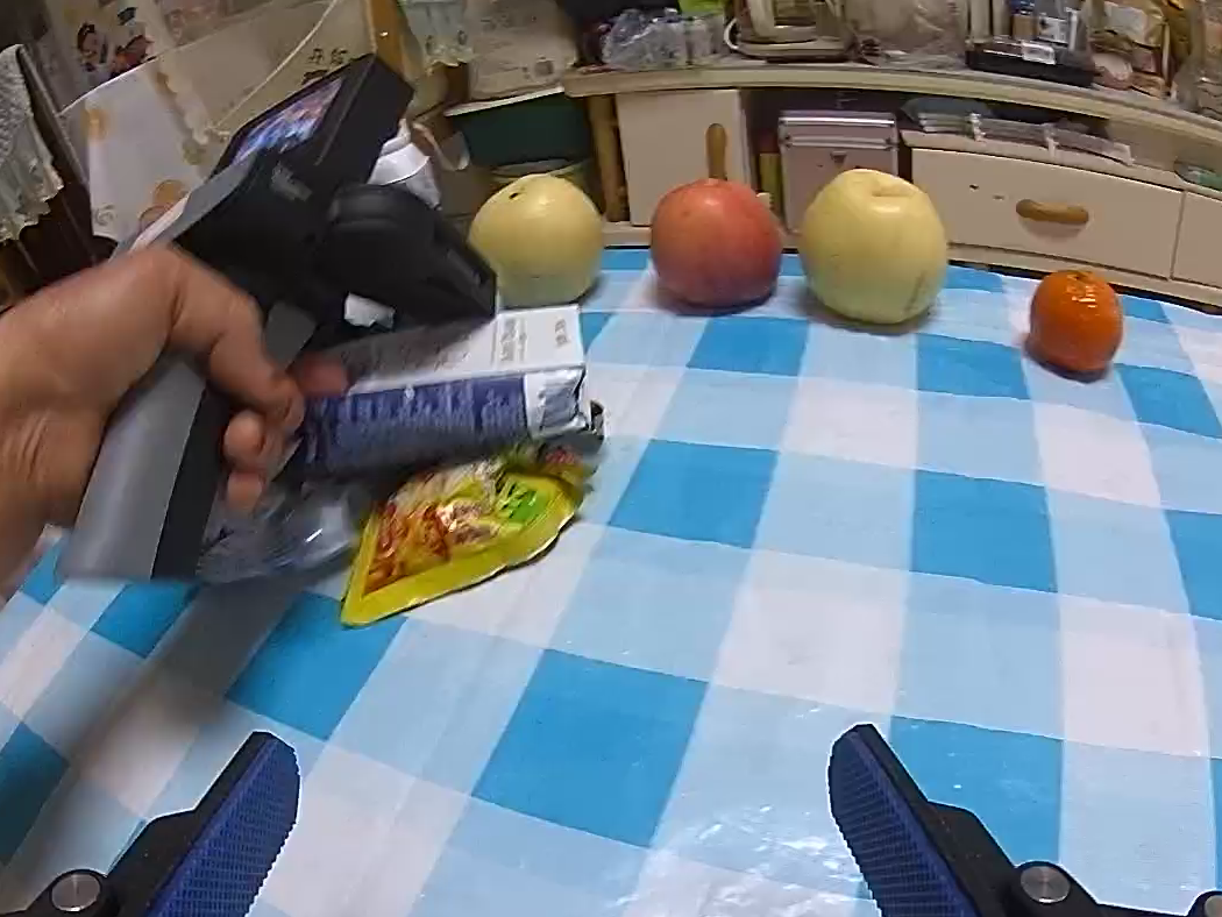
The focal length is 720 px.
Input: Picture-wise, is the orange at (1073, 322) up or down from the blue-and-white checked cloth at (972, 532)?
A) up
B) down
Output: A
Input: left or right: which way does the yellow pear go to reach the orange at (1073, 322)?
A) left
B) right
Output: B
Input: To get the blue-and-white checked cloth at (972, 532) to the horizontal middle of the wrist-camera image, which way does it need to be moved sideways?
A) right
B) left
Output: B
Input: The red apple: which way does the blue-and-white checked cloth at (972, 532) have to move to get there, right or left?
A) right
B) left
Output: B
